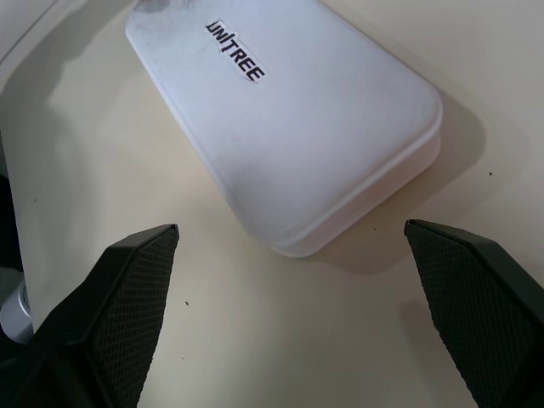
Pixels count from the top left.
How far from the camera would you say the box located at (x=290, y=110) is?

12.6 cm

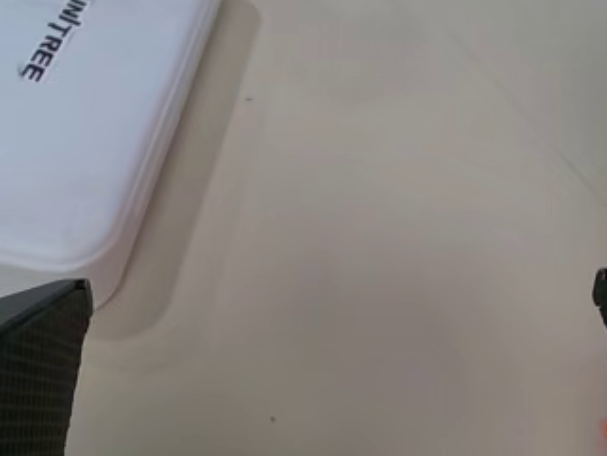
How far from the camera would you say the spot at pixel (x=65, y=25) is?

23.3 cm

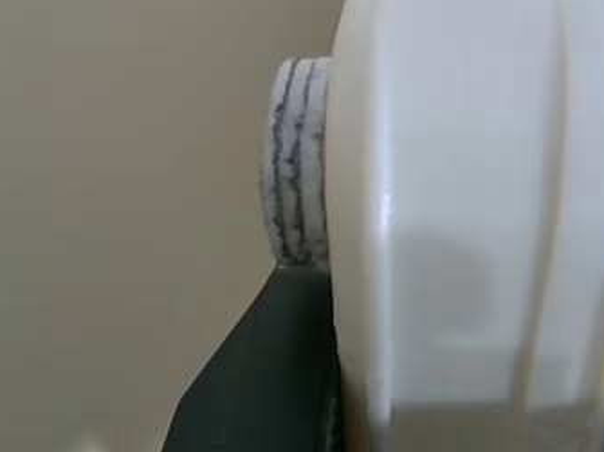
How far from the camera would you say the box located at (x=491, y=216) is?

5.5 cm

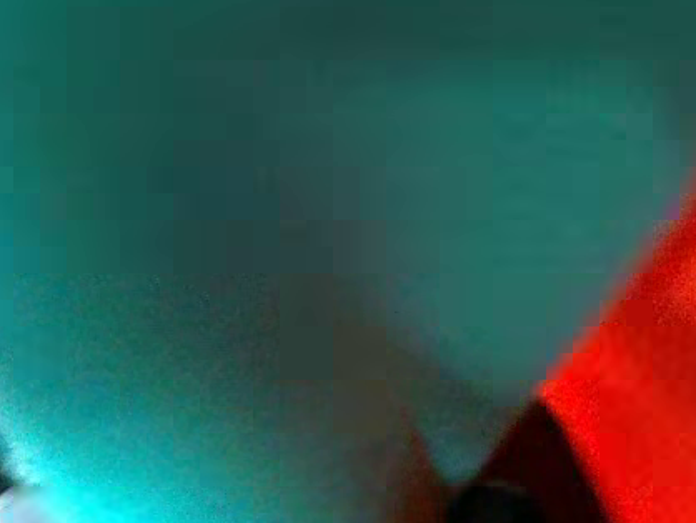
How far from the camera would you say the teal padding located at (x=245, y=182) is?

4.8 cm

